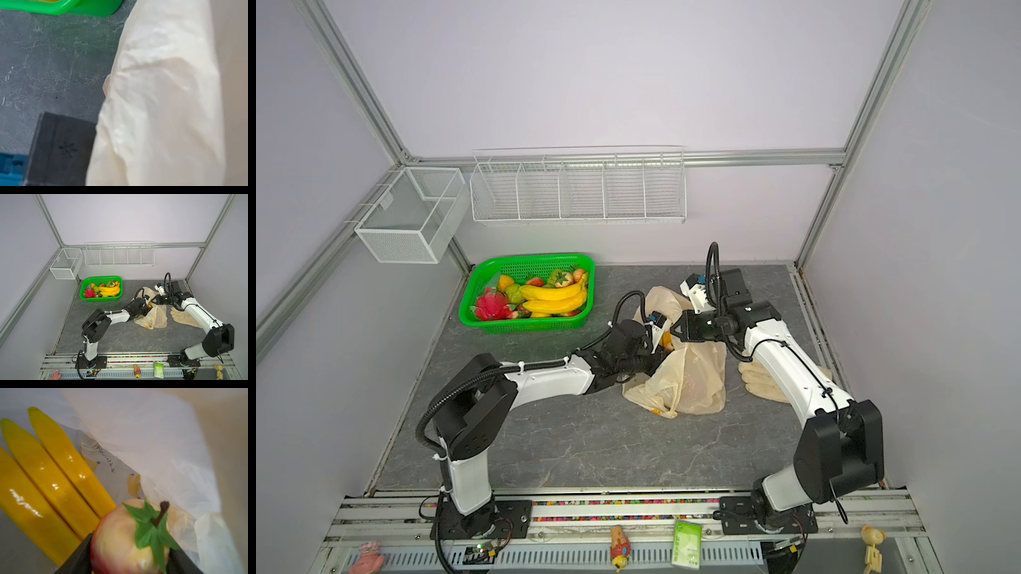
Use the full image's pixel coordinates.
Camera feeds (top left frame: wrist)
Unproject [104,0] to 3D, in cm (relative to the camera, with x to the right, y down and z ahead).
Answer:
(-2.5, -11.4, 36.2)

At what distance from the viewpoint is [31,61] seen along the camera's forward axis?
0.527m

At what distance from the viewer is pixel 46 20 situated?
521mm

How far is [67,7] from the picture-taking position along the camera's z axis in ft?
1.061

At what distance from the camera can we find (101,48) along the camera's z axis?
0.409 m

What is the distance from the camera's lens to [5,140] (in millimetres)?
535

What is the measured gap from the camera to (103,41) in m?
0.409

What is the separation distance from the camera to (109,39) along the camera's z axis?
15.75 inches

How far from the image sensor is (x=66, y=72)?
0.450 metres

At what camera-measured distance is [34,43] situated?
532 mm
